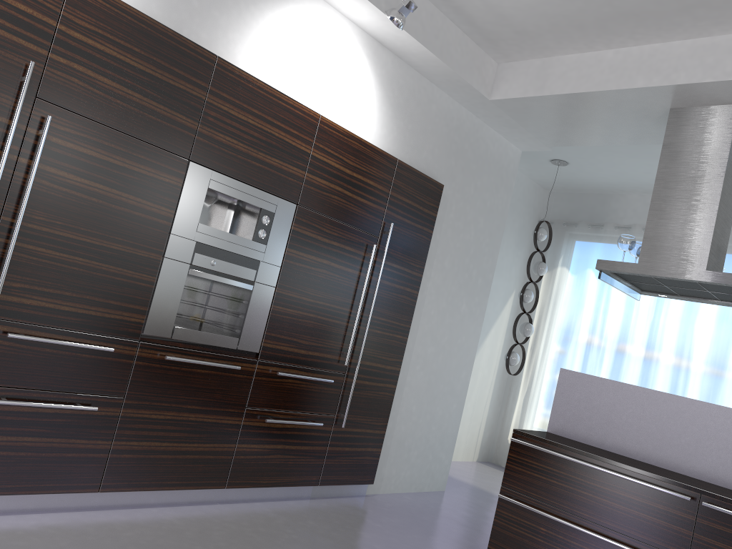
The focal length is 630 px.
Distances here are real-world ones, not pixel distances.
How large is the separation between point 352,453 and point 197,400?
4.79 feet

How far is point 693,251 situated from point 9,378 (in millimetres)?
3935

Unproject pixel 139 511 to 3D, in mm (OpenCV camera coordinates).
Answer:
(-1225, 1279, 3423)

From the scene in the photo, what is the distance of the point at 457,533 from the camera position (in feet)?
14.6

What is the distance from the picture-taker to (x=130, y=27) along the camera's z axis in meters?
3.10

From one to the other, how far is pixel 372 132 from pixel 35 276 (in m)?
2.43

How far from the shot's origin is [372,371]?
15.4ft

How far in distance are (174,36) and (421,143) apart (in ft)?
7.08

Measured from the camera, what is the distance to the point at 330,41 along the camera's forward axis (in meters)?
4.11

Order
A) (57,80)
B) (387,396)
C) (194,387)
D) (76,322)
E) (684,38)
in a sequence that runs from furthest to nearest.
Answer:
1. (387,396)
2. (684,38)
3. (194,387)
4. (76,322)
5. (57,80)

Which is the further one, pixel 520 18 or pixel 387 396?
pixel 387 396

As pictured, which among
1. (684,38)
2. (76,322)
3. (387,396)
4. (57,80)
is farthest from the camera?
(387,396)

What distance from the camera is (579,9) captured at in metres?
3.98

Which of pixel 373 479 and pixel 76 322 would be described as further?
pixel 373 479

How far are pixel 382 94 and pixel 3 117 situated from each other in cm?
251

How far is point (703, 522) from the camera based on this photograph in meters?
3.21

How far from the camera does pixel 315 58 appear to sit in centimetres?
403

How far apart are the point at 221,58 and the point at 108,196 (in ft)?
3.28

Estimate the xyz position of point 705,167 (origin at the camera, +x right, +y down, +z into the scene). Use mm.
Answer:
(2198, -693, 4109)

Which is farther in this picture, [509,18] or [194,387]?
[509,18]

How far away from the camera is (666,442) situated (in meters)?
3.84

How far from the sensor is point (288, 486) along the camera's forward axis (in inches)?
166

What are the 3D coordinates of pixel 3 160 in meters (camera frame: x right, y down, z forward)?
(-1.56, -0.49, 2.73)
